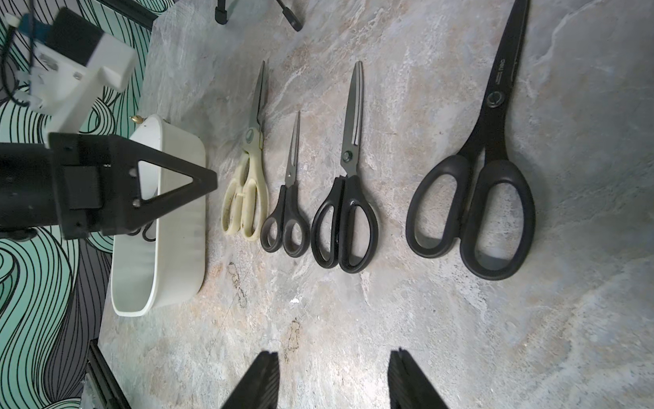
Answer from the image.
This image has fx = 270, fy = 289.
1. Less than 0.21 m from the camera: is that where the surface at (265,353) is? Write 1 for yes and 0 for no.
1
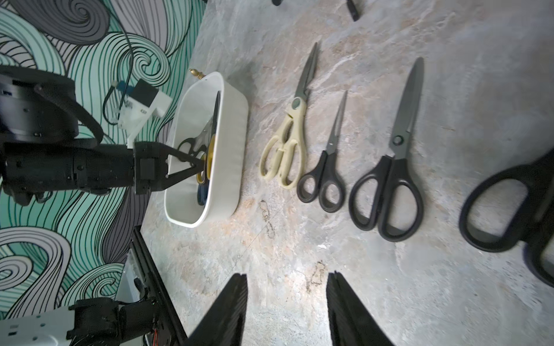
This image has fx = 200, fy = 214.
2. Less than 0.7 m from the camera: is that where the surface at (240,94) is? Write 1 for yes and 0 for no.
1
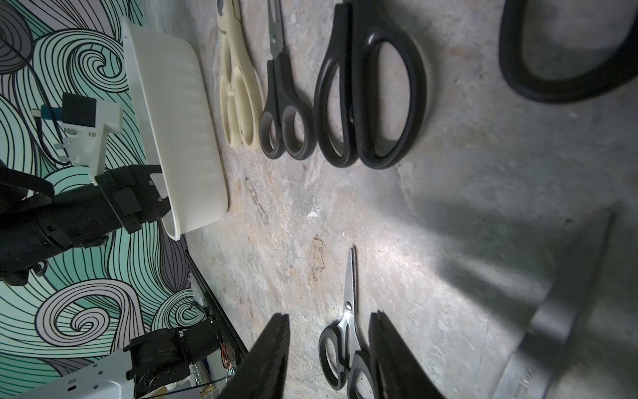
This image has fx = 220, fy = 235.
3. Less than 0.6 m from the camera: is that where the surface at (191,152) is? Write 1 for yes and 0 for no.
1
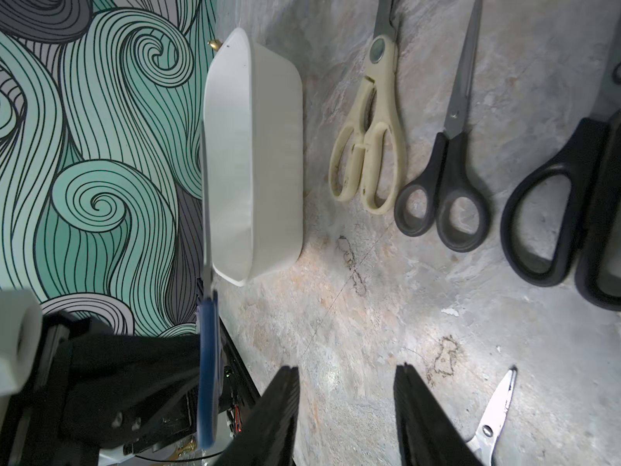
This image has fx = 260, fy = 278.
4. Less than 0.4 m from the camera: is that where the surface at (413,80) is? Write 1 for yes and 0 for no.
1
